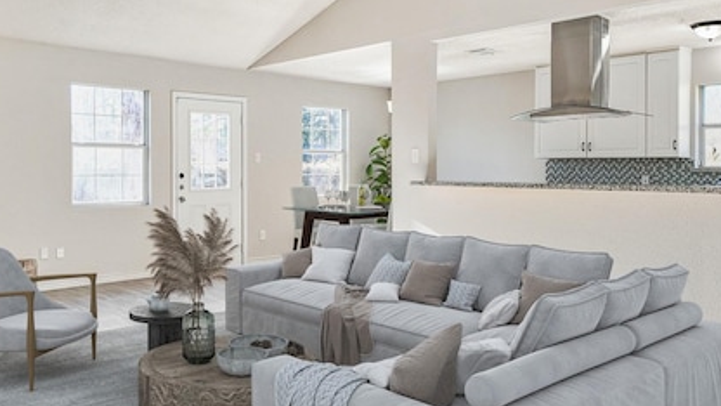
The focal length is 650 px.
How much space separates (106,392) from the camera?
3.59 metres

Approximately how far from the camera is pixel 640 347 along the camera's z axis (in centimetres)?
274

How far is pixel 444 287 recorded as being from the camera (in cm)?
411

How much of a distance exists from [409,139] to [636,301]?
3488 millimetres

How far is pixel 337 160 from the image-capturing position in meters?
9.35

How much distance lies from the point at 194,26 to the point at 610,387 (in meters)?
5.43

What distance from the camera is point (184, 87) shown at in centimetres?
731

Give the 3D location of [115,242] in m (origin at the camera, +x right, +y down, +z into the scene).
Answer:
(-2.66, 0.43, 6.86)

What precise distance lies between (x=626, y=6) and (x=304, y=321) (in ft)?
10.2

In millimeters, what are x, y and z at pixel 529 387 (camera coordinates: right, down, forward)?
(531, 584, 2157)

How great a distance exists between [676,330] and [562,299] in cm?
87

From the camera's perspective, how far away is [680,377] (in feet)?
8.97

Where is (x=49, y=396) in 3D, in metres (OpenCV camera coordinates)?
(-1.73, 1.07, 3.51)

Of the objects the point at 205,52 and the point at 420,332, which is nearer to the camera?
the point at 420,332

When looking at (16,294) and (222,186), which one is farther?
(222,186)

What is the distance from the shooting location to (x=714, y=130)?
696cm

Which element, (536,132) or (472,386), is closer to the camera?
(472,386)

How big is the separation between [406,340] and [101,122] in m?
4.69

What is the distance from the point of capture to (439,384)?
86.4 inches

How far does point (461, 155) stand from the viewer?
9.15m

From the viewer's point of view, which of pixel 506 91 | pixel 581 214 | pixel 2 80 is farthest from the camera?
pixel 506 91

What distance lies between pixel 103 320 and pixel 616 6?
15.1ft

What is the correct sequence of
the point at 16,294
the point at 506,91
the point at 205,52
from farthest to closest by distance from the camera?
the point at 506,91 → the point at 205,52 → the point at 16,294
